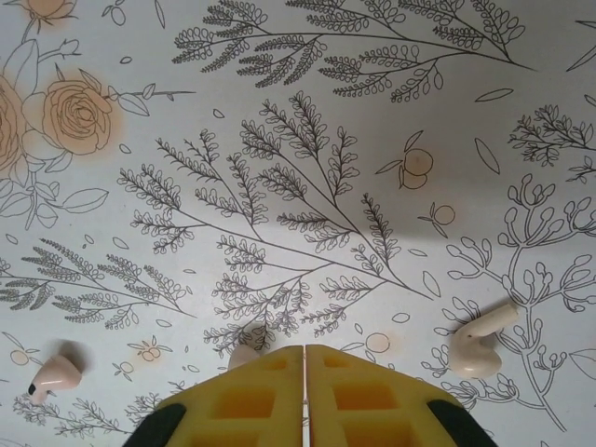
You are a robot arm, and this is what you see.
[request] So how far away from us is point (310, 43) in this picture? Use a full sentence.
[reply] Point (310, 43) is at a depth of 0.114 metres.
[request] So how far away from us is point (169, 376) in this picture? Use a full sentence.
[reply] Point (169, 376) is at a depth of 0.157 metres.
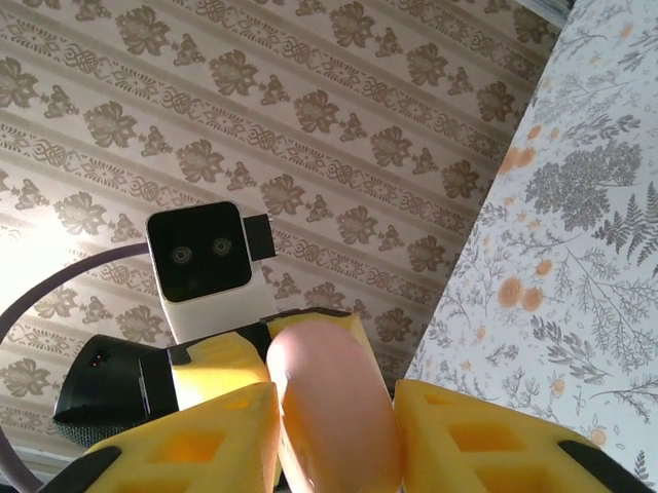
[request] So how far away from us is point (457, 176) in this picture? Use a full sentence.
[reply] Point (457, 176) is at a depth of 0.693 metres.
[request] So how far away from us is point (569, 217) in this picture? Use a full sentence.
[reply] Point (569, 217) is at a depth of 0.454 metres.
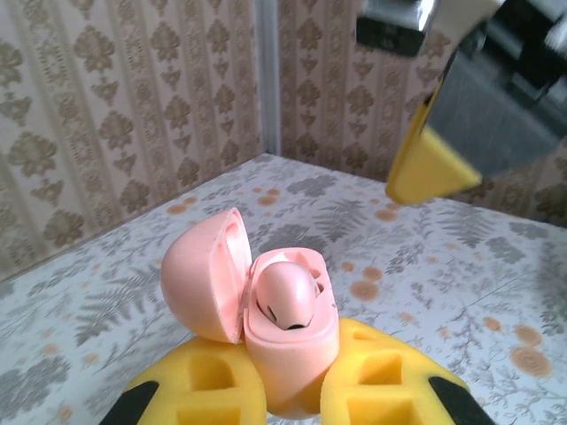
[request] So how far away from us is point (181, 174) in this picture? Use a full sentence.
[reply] Point (181, 174) is at a depth of 0.781 metres.
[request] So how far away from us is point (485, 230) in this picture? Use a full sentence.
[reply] Point (485, 230) is at a depth of 0.611 metres.
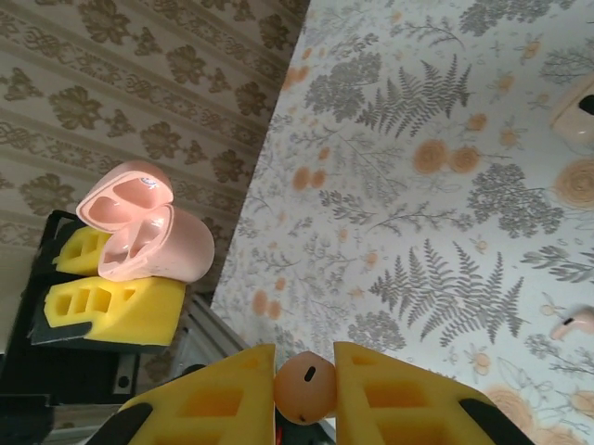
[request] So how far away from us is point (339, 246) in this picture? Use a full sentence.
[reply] Point (339, 246) is at a depth of 0.466 metres.
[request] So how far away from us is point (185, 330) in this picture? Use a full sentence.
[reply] Point (185, 330) is at a depth of 0.731 metres.
